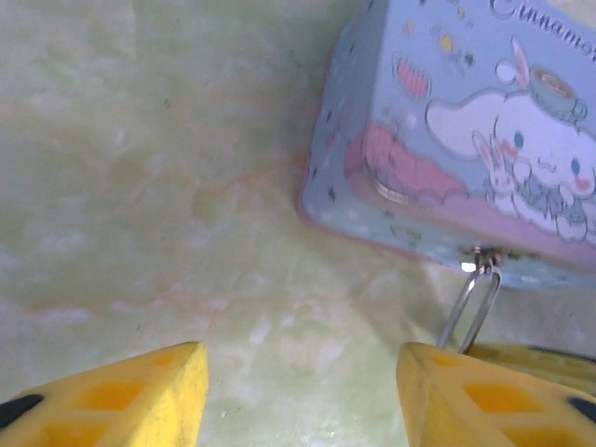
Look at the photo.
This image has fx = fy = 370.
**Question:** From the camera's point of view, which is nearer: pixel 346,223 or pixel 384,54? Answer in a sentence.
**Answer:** Checking pixel 346,223 against pixel 384,54, the one with less depth is pixel 384,54.

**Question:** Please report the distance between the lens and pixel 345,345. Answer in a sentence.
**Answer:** Seen from the camera, pixel 345,345 lies at a depth of 19.0 cm.

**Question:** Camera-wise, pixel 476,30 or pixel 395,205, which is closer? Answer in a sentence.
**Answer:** Out of pixel 476,30 and pixel 395,205, closest to the camera is pixel 395,205.

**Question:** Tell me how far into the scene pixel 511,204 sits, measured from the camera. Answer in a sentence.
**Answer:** Along the camera's viewing axis, pixel 511,204 is 14.8 cm out.

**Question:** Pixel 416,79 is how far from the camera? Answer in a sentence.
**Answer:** Pixel 416,79 has a depth from the camera of 14.3 cm.

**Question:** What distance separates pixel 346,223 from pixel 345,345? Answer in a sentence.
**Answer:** The actual distance between pixel 346,223 and pixel 345,345 is close to 6.5 cm.

